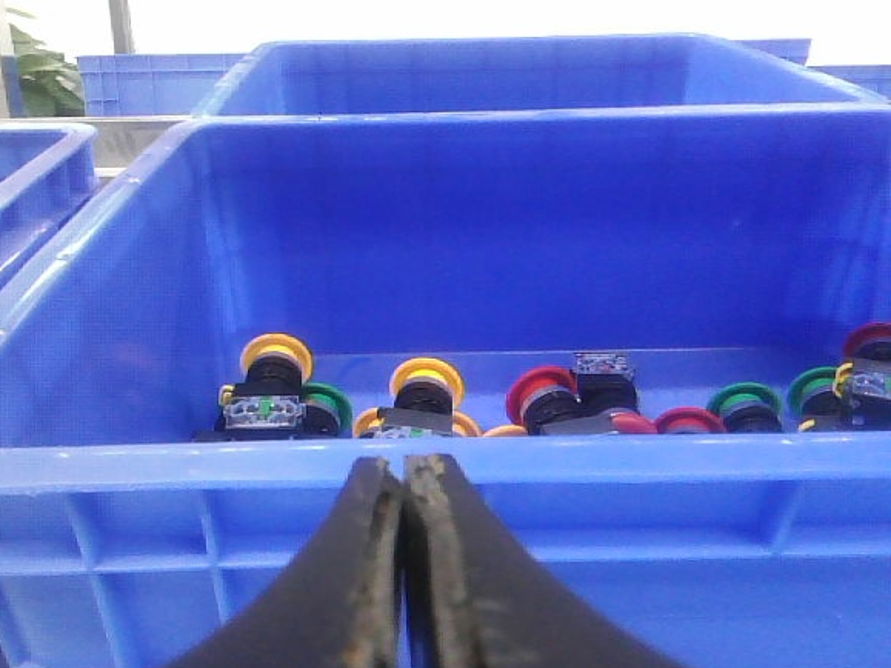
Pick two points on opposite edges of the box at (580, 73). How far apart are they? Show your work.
Physical size ≈ 43.4 cm
Edge pixels: (220, 80), (801, 69)
Size in pixels = √((801 - 220)² + (80 - 69)²) = 581 px
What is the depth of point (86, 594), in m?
0.194
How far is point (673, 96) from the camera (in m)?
0.731
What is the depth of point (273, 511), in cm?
17.9
